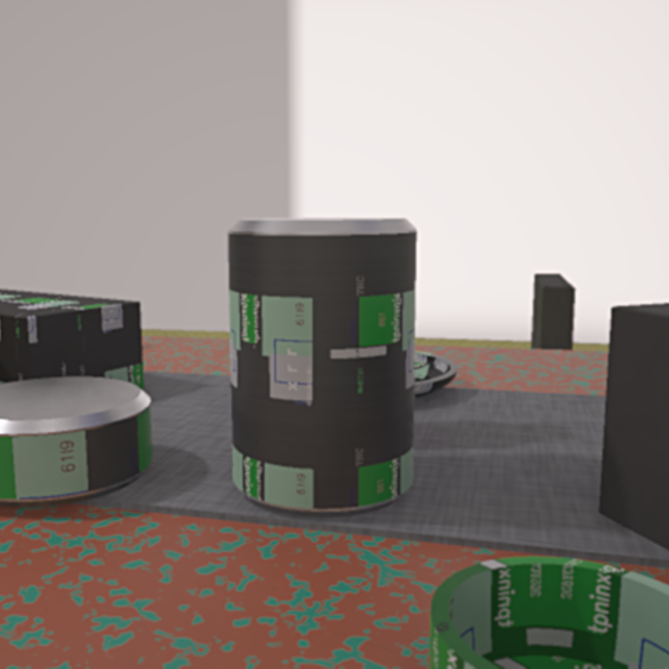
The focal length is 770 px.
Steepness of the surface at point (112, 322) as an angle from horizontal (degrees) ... 90
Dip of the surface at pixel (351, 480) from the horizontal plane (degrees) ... 90
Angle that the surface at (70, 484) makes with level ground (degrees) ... 90
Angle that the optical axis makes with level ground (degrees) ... 9
